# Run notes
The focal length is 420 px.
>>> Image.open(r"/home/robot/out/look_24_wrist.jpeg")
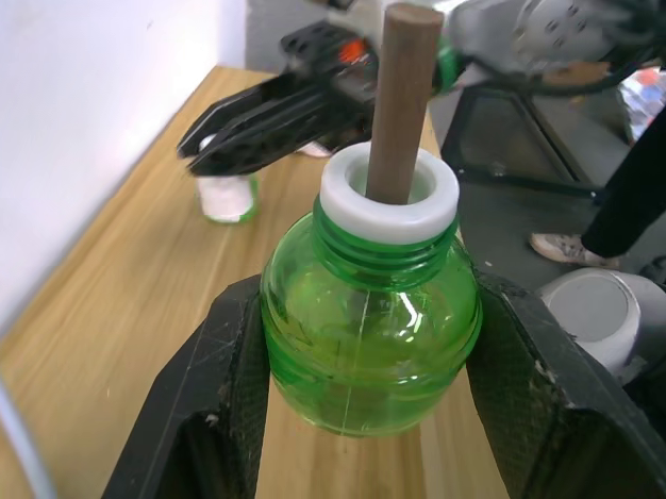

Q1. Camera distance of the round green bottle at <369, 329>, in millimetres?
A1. 70 mm.

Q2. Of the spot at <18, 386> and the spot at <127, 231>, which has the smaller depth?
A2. The spot at <18, 386>.

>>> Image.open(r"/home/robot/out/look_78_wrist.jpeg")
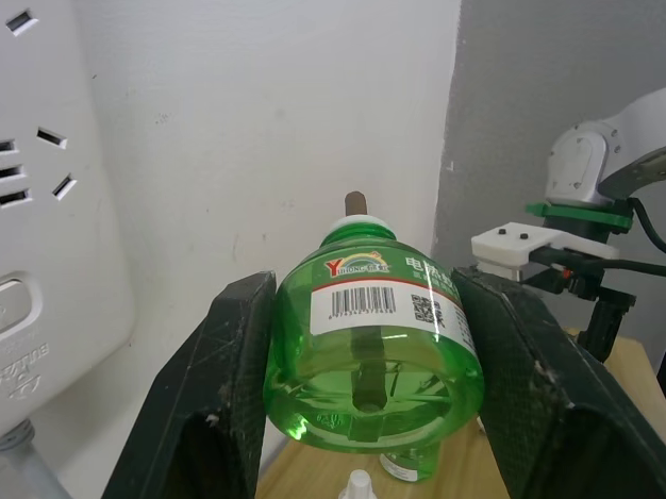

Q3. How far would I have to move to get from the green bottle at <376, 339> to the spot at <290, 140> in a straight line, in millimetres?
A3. 229 mm.

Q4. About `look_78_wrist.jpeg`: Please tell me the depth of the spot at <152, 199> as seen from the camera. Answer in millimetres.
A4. 184 mm.

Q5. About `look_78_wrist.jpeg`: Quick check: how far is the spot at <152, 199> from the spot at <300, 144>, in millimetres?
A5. 130 mm.

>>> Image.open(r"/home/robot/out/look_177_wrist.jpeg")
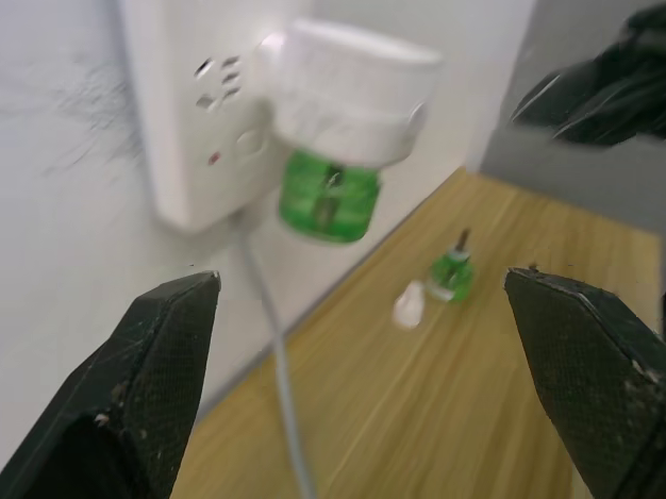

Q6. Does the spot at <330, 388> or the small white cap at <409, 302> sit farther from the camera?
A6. The small white cap at <409, 302>.

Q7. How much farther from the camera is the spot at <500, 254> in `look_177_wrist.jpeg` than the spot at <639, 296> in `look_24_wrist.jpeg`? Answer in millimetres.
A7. 206 mm.

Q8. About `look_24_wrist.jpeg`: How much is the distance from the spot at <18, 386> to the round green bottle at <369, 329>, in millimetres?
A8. 233 mm.

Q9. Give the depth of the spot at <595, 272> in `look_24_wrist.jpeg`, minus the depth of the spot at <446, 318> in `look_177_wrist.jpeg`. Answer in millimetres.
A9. -82 mm.

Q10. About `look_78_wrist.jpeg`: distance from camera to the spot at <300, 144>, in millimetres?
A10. 289 mm.

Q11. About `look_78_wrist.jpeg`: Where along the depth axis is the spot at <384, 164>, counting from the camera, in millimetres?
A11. 436 mm.

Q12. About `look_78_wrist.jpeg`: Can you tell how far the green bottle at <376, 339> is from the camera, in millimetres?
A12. 68 mm.

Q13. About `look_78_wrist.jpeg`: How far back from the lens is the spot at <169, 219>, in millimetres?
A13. 194 mm.

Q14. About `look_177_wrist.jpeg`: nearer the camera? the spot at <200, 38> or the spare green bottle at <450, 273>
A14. The spot at <200, 38>.

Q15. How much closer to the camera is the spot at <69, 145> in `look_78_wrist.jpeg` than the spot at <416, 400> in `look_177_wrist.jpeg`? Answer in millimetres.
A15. 215 mm.

